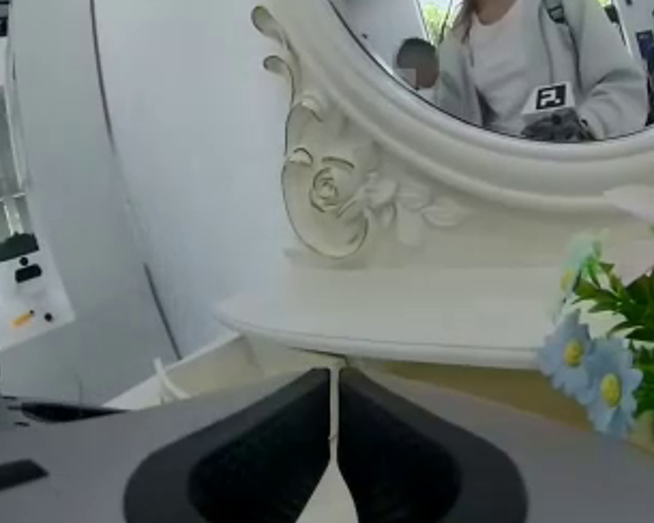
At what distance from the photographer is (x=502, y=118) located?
228 millimetres

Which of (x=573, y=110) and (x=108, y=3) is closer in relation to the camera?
(x=573, y=110)

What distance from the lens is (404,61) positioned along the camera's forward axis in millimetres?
259

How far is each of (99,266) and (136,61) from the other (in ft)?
1.869

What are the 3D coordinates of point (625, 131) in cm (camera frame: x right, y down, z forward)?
(22.2, -9.0, 17.5)

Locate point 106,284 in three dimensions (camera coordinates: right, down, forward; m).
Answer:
(-0.639, 0.079, 0.848)

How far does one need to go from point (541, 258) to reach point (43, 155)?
108.5 cm

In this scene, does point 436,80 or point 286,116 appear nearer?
point 436,80

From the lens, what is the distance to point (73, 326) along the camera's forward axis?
782mm

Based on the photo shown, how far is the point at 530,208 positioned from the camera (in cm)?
22.4

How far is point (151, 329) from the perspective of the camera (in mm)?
955

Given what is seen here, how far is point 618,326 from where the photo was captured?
94 mm

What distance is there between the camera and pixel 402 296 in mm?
281

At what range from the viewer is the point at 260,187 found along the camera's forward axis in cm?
47.3

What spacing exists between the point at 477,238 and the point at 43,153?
40.45 inches

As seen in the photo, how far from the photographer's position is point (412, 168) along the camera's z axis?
279 millimetres

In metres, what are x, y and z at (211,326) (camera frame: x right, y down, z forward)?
(-0.284, 0.164, 0.779)

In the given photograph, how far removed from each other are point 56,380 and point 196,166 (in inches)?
29.03

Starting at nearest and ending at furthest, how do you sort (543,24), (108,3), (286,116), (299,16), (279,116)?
(543,24) < (299,16) < (286,116) < (279,116) < (108,3)

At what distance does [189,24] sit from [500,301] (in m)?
0.613

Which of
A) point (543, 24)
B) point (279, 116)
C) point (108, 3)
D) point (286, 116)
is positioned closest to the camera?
point (543, 24)

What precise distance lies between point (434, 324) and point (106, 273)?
0.949 meters

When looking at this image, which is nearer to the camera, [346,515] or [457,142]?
[346,515]
